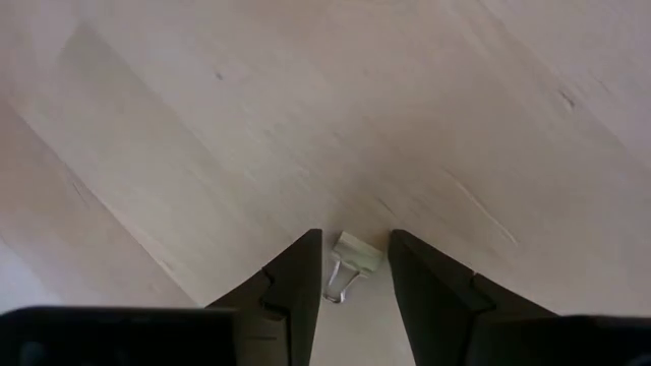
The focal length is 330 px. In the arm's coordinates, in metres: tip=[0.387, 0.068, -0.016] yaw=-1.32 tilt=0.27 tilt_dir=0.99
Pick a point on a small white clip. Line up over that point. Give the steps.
Small white clip: at (356, 254)
Where the gripper would land: (359, 243)
Offset right in the image ≈ 0.001 m
Offset up in the image ≈ 0.000 m
Image right, in the arm's axes = (cos(yaw), sin(yaw)) = (cos(-1.32), sin(-1.32)) = (0.248, -0.969)
Image up, in the arm's axes = (-sin(yaw), cos(yaw)) = (0.969, 0.248)
Move = offset right · image right + offset up · image up = 0.001 · (0.248, -0.969) + 0.000 · (0.969, 0.248) = (0.000, -0.001) m
Target = tip + move = (0.387, 0.068) + (0.000, -0.001) = (0.387, 0.067) m
Length of the move = √(0.000² + (-0.001)²) = 0.001 m
Lined up before moving (within 0.02 m)? 0.001 < 0.02, so yes
